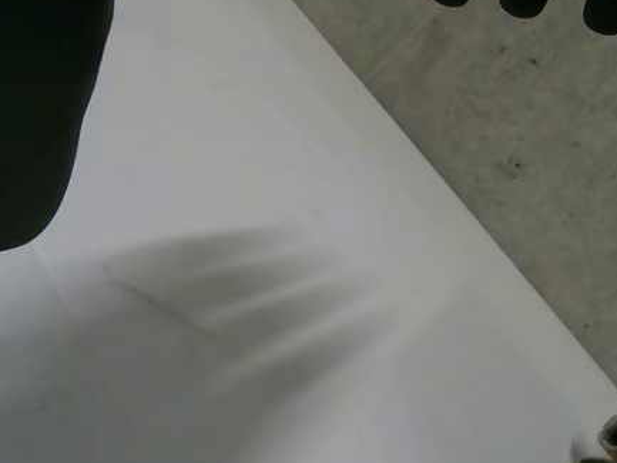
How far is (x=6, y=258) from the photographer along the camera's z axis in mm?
191

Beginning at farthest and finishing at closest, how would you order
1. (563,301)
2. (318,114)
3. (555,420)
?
(563,301) → (318,114) → (555,420)

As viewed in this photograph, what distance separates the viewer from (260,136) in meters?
0.38

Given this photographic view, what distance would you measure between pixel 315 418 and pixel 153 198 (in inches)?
4.76

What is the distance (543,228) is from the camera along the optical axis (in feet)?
2.04

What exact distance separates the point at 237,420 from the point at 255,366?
0.03m

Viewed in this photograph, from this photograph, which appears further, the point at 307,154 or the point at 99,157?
the point at 307,154

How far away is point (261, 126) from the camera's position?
1.291 ft

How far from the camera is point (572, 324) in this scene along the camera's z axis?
616 mm

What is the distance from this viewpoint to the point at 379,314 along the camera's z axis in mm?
332

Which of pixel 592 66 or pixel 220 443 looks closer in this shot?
pixel 220 443

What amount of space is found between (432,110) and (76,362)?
1.886 feet

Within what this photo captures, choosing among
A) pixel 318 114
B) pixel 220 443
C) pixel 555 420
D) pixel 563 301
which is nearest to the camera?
pixel 220 443

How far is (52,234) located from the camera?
0.21 meters

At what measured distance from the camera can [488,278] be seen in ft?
1.72

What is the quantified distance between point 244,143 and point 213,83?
0.06 metres

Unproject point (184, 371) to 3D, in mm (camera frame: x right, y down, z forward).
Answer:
(-45, 50, 209)

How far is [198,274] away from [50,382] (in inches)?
3.34

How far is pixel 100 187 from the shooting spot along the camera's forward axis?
24.3 cm

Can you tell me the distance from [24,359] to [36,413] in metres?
0.02

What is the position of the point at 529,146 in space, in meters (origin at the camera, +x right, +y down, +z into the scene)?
(0.253, -0.098, 0.622)

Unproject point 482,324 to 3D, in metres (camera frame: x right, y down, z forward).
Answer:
(0.137, 0.073, 0.436)
